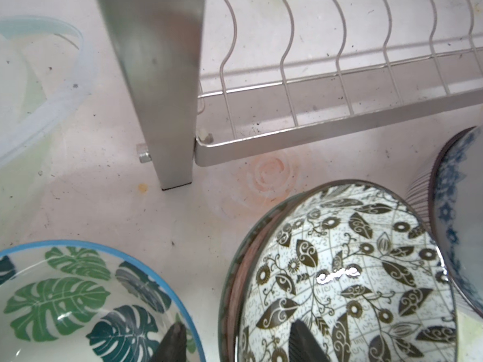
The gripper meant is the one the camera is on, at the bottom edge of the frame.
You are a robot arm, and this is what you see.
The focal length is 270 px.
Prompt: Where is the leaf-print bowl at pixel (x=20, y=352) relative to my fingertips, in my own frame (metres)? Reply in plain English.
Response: 0.108 meters to the left, 0.044 meters down and 0.027 meters forward in the gripper frame.

